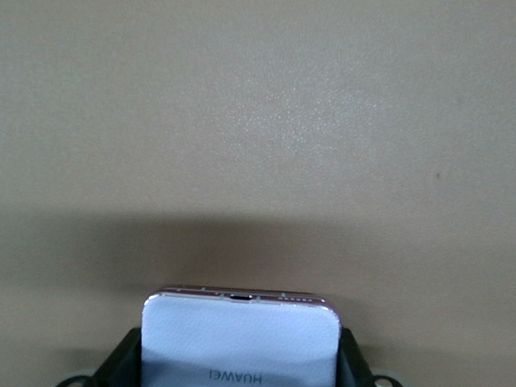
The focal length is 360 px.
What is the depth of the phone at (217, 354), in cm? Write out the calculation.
Actual span ≈ 7.2 cm
Endpoints: (142, 353), (336, 358)
Span in pixels = √((336 − 142)² + (358 − 353)²) = 194 px
Depth = focal length × actual span ÷ span in pixels = 360 × 7.2 ÷ 194 = 13.4 cm
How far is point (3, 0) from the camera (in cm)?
13.6
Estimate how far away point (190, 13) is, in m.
0.138
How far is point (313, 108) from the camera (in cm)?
14.2
